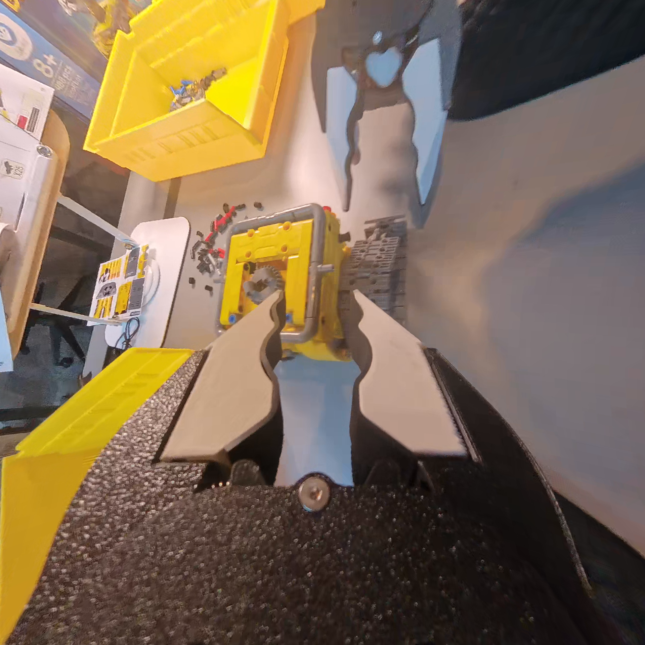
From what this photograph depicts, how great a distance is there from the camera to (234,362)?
3.51 inches

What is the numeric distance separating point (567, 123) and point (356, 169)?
18.4 cm

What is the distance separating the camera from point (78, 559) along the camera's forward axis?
4.7 centimetres

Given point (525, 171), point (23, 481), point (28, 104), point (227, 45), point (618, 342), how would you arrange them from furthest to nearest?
1. point (227, 45)
2. point (23, 481)
3. point (28, 104)
4. point (525, 171)
5. point (618, 342)

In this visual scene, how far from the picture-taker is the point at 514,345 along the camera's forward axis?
0.213 metres

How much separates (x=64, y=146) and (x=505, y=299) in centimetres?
51.7

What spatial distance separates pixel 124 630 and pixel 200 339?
36.5 cm

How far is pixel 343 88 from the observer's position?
20.9 centimetres

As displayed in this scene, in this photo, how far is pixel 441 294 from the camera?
244 mm

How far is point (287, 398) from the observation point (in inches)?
11.67

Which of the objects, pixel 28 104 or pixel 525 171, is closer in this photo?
pixel 525 171

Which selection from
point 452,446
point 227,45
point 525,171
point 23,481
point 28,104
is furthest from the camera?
point 227,45

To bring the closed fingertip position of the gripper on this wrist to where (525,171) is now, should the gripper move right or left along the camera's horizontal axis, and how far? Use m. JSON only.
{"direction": "right", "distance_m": 0.173}

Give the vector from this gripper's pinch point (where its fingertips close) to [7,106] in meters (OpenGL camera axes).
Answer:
(-0.345, 0.222, -0.144)

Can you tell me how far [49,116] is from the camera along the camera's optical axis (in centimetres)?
32.3

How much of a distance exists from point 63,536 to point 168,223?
499 millimetres

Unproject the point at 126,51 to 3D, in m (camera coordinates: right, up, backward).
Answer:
(-0.324, 0.447, -0.447)

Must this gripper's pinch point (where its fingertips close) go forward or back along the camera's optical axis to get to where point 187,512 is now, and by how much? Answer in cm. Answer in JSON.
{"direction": "back", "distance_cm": 10.3}

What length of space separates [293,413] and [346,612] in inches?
10.21

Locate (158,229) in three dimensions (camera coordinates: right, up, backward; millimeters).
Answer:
(-282, 159, -465)

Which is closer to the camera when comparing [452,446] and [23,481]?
[452,446]

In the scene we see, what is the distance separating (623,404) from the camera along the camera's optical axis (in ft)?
0.589

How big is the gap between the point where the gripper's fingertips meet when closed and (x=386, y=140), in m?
0.246

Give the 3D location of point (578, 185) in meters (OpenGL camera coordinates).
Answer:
(0.201, 0.107, -0.212)

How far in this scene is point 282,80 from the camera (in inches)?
15.52

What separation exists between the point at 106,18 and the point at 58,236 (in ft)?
5.564

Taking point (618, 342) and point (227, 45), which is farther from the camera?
point (227, 45)
